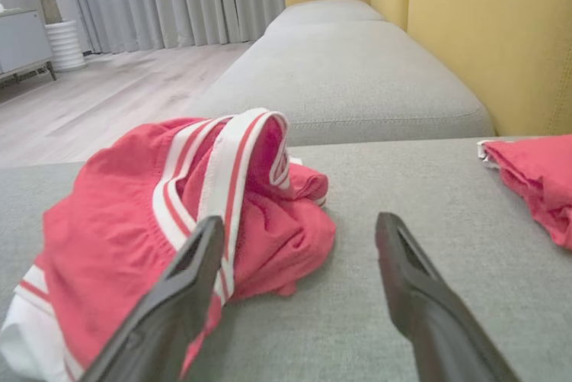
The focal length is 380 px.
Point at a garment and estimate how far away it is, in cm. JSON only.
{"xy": [139, 197], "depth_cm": 20.8}
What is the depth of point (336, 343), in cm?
19.3
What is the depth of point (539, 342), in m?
0.186
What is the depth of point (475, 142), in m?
0.407
